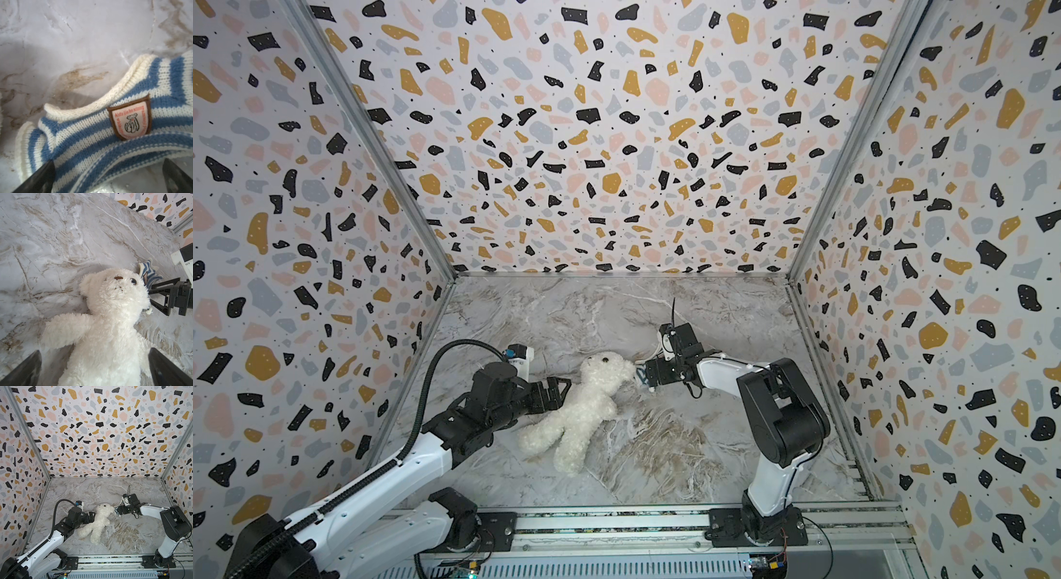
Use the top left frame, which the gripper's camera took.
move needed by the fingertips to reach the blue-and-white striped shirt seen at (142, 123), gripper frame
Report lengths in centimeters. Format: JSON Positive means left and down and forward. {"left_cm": -3, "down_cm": -3, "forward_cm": 1}
